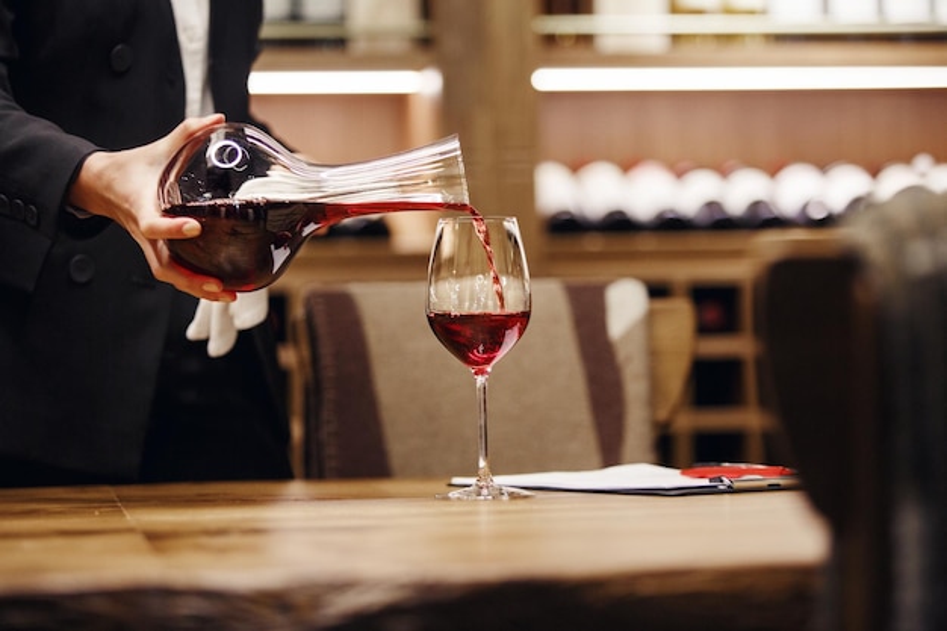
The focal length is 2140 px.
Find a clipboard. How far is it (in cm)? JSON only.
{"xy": [643, 481], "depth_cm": 175.9}
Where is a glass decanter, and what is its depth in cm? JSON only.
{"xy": [288, 198], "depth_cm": 171.8}
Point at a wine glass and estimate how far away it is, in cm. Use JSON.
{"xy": [478, 312], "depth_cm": 178.8}
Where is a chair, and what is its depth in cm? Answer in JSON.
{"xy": [531, 388], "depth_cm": 225.6}
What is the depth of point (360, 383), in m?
2.22
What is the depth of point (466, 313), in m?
1.78
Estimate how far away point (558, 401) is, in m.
2.26
